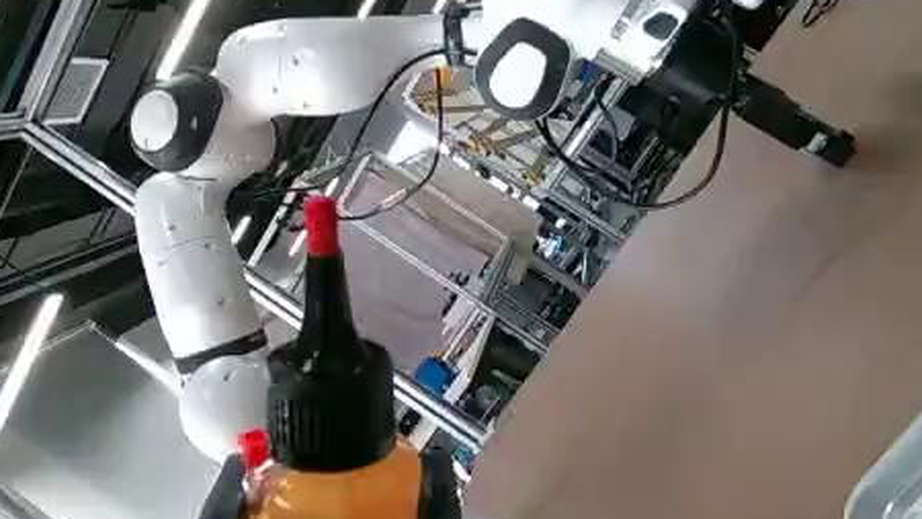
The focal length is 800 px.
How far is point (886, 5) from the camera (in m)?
0.84
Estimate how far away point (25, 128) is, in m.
1.61
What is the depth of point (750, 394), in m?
0.58
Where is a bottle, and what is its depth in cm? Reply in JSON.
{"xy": [332, 515], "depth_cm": 12.2}
